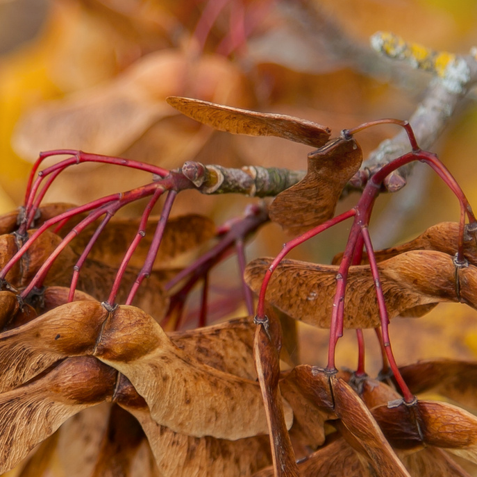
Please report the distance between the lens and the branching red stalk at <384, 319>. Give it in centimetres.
12.0 cm.
